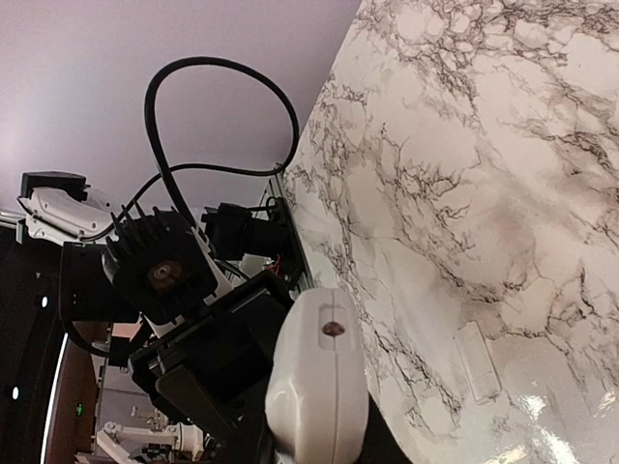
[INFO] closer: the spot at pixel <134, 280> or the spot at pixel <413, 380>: spot at pixel <134, 280>
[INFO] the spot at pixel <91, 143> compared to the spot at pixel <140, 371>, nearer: spot at pixel <140, 371>
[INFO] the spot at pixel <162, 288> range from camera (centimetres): 12.7
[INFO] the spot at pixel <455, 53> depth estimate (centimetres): 26.8
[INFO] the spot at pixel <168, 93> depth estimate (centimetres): 57.6
